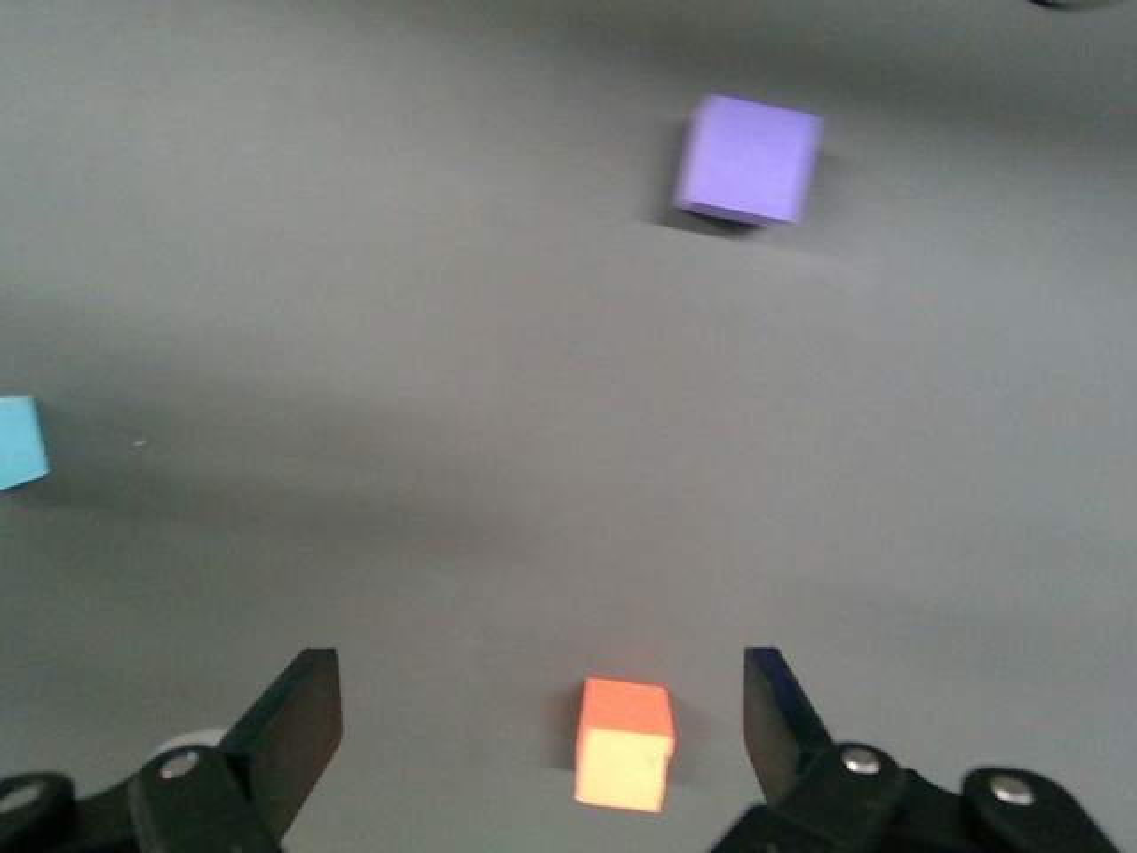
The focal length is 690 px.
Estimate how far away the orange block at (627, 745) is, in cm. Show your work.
Physical size ≈ 6.6 cm
Edge pixels: (578, 739), (672, 751)
Size in the image = √((672 − 578)² + (751 − 739)²) = 95 px
Depth = focal length × physical size ÷ size in the image = 690 × 6.6 ÷ 95 = 47.9 cm
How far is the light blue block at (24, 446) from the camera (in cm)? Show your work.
Physical size ≈ 6.1 cm
Edge pixels: (24, 397), (24, 482)
Size in the image = 482 − 397 = 85 px
Depth = focal length × physical size ÷ size in the image = 690 × 6.1 ÷ 85 = 49.5 cm
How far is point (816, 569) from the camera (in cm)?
50.7
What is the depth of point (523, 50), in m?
0.434
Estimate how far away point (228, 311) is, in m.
0.474
